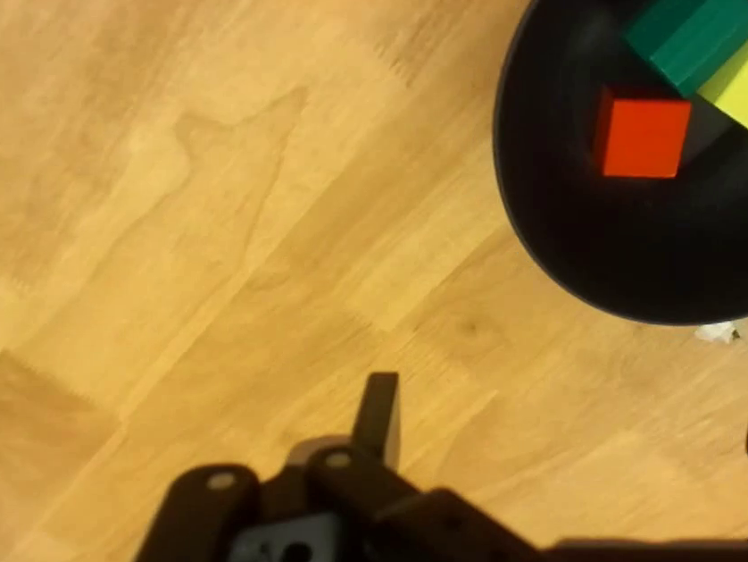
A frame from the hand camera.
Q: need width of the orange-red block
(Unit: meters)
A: It measures about 0.035 m.
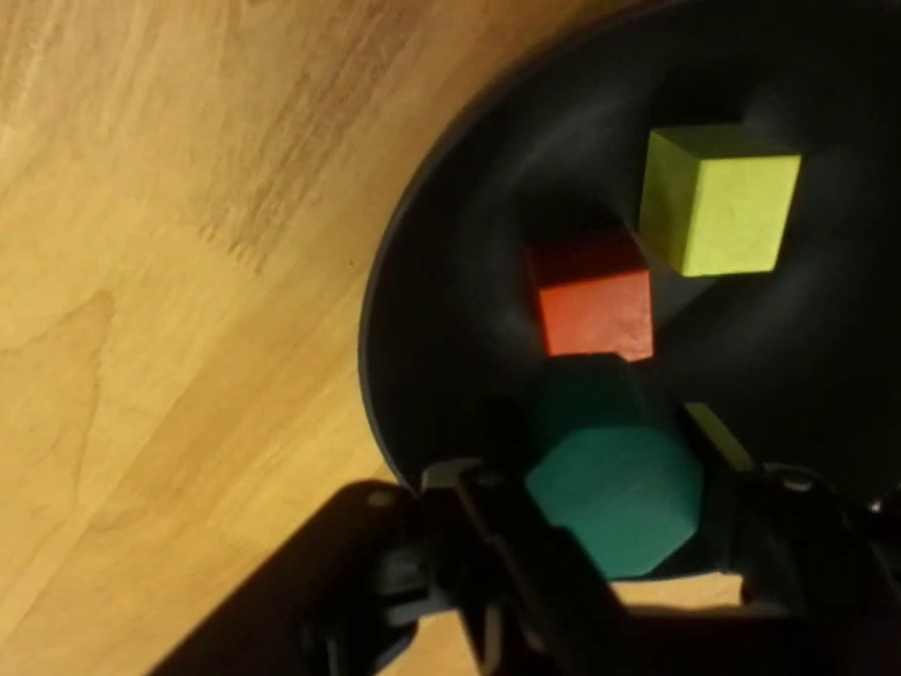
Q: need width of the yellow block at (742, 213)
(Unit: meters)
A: It measures about 0.041 m.
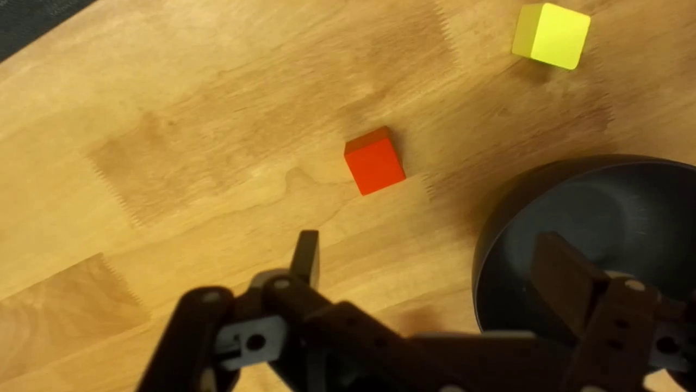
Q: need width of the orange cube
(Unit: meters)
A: It measures about 0.033 m.
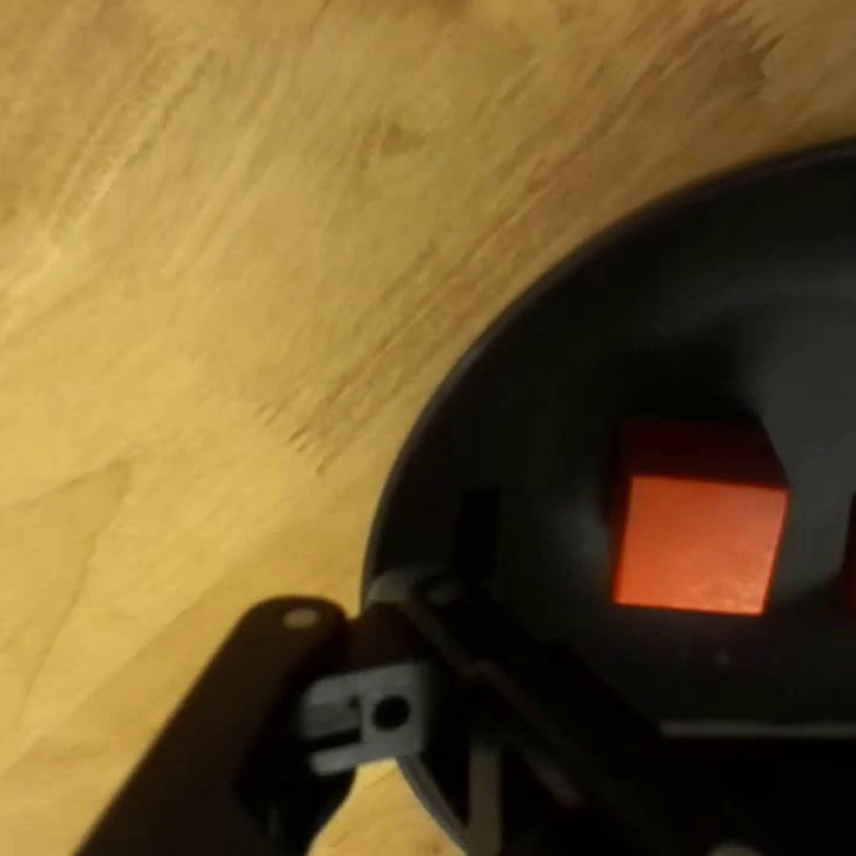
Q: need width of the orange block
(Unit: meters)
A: It measures about 0.033 m.
